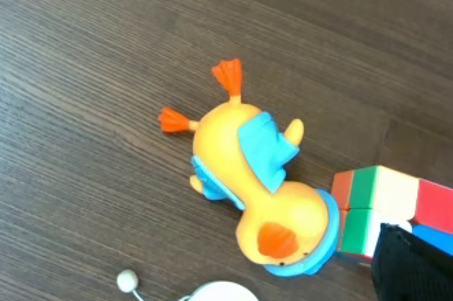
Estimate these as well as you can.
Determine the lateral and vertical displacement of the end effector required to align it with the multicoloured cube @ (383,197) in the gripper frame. Right 11.9cm and down 8.5cm.
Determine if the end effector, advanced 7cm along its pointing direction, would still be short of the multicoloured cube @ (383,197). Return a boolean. True
